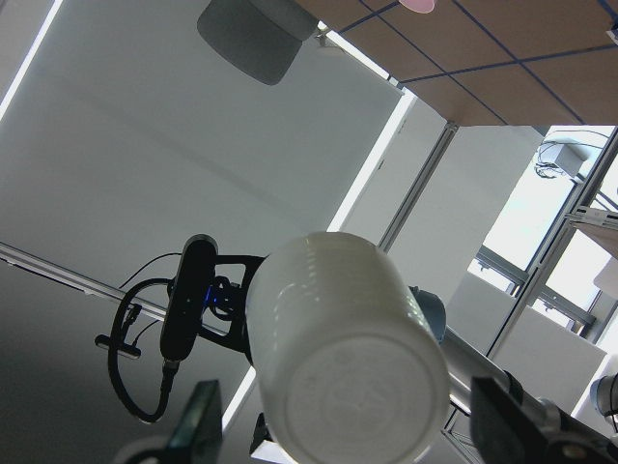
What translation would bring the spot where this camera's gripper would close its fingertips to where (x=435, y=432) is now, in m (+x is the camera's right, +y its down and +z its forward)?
(0.032, 0.013, 0.000)

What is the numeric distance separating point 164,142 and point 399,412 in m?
2.079

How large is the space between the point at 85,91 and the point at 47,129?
22.9 cm

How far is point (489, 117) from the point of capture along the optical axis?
1.213 metres

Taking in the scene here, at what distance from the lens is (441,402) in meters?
0.157

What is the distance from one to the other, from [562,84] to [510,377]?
0.605 metres

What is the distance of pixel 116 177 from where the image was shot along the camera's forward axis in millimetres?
2035

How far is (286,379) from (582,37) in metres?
0.813

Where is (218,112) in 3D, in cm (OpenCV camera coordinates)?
(-44.8, -54.2, 208.2)

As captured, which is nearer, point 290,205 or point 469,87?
point 469,87

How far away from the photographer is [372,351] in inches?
5.94

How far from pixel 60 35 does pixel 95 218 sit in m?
0.788

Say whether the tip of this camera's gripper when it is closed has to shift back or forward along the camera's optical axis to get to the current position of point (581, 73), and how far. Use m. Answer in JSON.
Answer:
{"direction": "forward", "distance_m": 0.657}

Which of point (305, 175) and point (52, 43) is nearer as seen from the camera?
point (52, 43)

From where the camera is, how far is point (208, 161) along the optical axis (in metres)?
2.128

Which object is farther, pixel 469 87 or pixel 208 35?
pixel 208 35

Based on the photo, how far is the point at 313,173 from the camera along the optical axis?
7.557ft

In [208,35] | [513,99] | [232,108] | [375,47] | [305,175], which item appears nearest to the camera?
[513,99]

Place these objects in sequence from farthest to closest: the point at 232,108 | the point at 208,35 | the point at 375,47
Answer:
the point at 232,108
the point at 208,35
the point at 375,47

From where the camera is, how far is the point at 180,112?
80.09 inches

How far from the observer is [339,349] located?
15.0 centimetres

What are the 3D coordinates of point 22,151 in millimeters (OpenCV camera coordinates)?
(-1255, -334, 1909)

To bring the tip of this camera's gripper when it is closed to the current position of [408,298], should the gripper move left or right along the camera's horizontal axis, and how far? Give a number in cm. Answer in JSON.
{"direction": "right", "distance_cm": 2.8}

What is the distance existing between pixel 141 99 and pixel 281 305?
204.0 cm

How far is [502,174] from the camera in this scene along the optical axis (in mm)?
2643

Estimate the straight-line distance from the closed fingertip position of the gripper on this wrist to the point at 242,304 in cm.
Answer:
15.4

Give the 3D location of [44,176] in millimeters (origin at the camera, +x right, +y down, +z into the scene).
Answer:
(-1188, -231, 1958)
